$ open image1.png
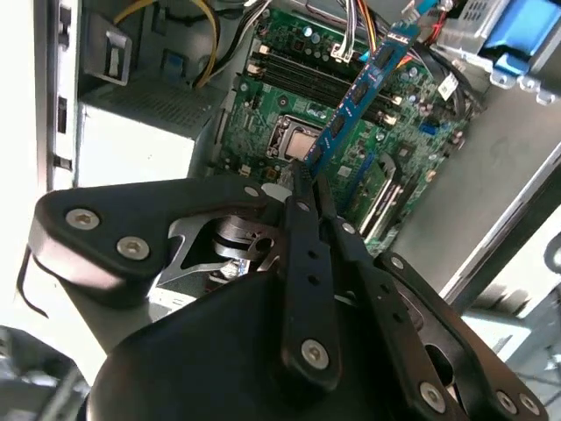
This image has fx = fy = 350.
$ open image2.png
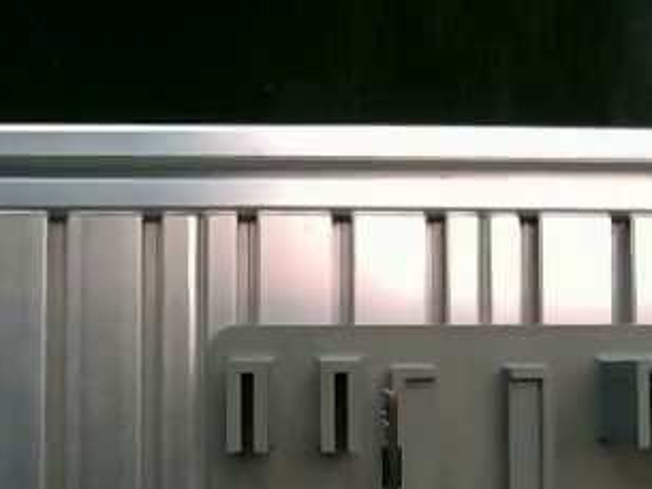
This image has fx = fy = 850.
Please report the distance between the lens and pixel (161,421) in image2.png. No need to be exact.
It's roughly 34 cm from the lens.
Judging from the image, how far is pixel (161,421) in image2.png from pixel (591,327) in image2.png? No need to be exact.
18 cm
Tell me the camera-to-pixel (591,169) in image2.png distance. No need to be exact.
The camera is 36 cm from pixel (591,169) in image2.png.
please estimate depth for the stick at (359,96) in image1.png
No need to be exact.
Around 15 cm.
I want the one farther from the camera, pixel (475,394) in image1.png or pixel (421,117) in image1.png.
Pixel (421,117) in image1.png lies farther out.
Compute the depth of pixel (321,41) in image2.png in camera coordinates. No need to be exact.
122 cm.
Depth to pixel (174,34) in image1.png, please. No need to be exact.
It's 35 cm away.
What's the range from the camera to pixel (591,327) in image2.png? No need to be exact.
35 cm from the camera.
